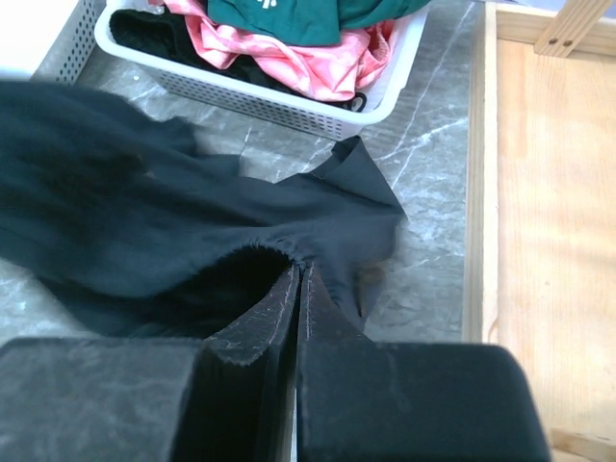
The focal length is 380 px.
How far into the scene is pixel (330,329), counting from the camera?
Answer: about 84mm
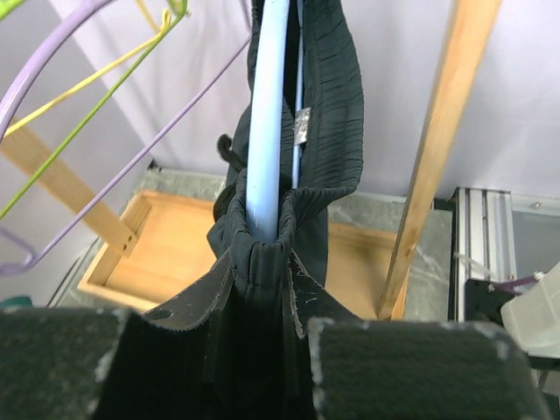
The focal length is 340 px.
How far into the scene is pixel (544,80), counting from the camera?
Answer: about 460mm
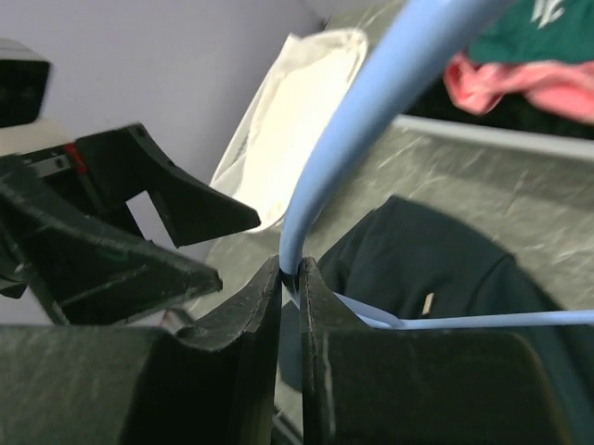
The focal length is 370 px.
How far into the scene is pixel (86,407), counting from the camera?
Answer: about 30mm
